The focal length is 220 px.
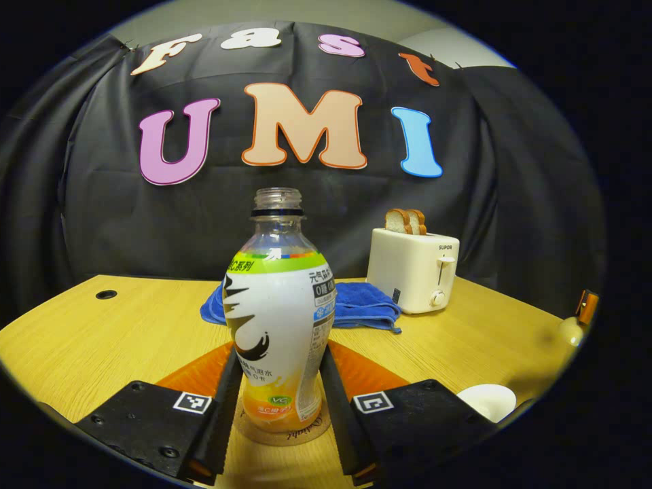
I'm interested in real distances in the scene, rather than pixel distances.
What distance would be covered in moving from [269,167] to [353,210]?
26.0 centimetres

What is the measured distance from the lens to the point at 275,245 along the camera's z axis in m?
0.096

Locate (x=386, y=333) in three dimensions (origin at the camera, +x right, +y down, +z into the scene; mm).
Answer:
(96, 148, 292)

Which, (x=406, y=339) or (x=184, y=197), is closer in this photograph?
(x=406, y=339)

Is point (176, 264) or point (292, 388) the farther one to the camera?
point (176, 264)

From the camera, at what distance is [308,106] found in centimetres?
51.3

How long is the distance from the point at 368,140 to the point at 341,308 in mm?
529

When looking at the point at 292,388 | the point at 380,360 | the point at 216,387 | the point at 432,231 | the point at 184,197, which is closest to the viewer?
the point at 216,387

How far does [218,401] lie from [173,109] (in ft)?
2.525

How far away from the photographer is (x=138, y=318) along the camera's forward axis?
0.764ft

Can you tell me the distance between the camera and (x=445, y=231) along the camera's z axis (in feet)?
2.114

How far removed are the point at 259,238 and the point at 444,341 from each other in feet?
1.027

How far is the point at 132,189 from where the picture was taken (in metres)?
0.417

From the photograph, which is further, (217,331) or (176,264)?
(176,264)

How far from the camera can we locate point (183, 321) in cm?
26.6

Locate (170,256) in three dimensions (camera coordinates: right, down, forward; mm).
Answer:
(-425, 36, 486)

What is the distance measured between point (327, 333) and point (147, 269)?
62.3 centimetres

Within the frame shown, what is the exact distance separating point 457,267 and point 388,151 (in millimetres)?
486

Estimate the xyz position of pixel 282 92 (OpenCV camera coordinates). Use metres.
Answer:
(-0.098, -0.509, 0.484)

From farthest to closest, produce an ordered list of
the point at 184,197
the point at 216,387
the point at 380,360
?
the point at 184,197 → the point at 380,360 → the point at 216,387

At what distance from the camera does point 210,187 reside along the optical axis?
19.24 inches

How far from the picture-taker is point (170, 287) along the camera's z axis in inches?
15.36

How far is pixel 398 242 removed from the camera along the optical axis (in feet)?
1.244
